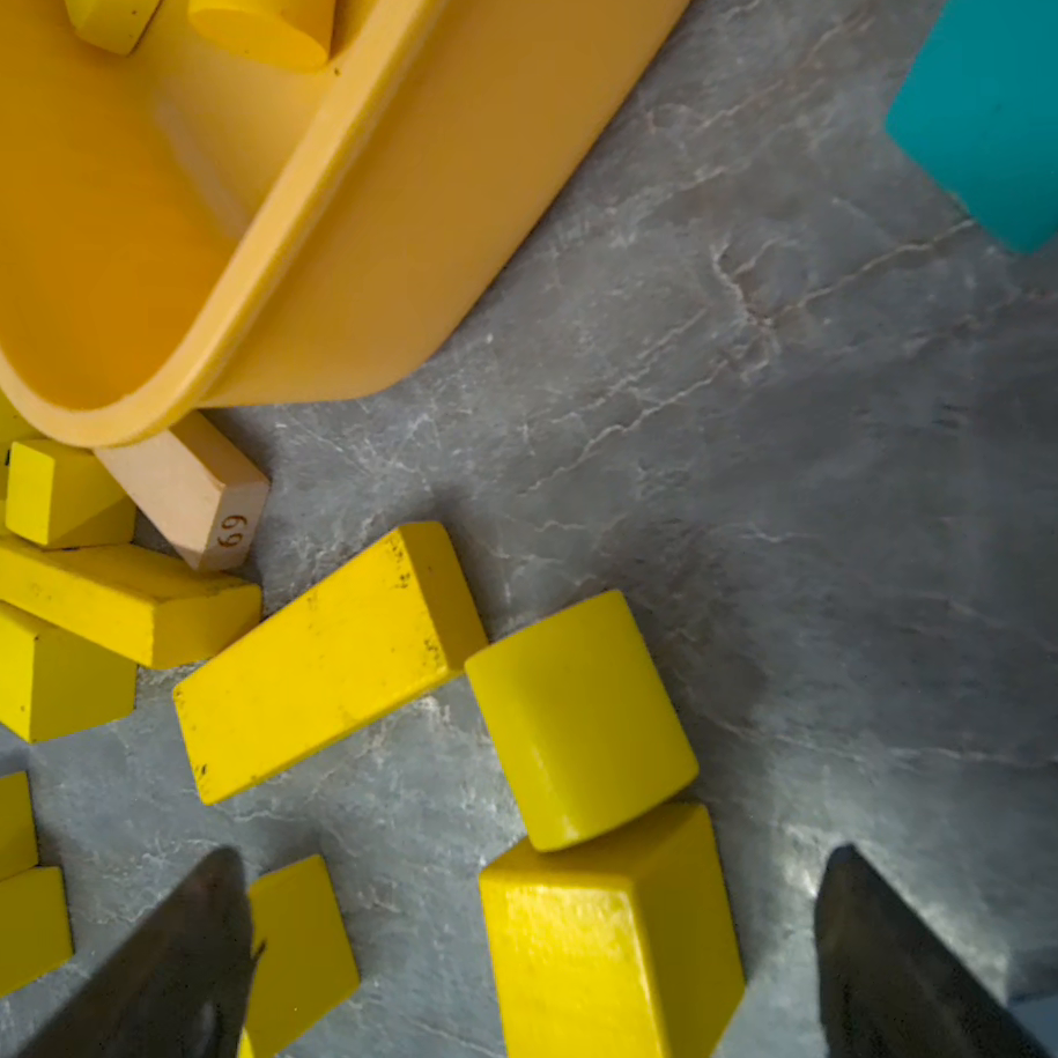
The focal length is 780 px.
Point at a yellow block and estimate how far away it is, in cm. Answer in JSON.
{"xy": [614, 954], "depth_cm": 11.3}
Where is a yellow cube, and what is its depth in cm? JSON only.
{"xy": [591, 742], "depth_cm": 12.0}
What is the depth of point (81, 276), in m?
0.162
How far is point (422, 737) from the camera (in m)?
0.172
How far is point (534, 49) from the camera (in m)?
0.108
